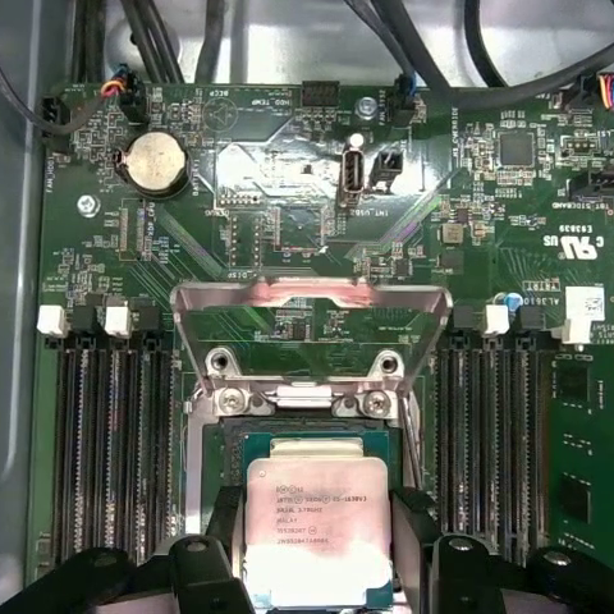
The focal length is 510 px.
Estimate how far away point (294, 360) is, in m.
0.169
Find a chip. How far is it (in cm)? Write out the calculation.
Pixel: (516, 143)
Opposite edges: (499, 149), (534, 149)
Span in pixels = 534 - 499 = 35 px
Actual span ≈ 1.2 cm
Depth = focal length × actual span / span in pixels = 510 × 1.2 / 35 = 17.5 cm
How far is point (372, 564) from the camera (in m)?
0.152
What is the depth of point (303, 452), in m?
0.158
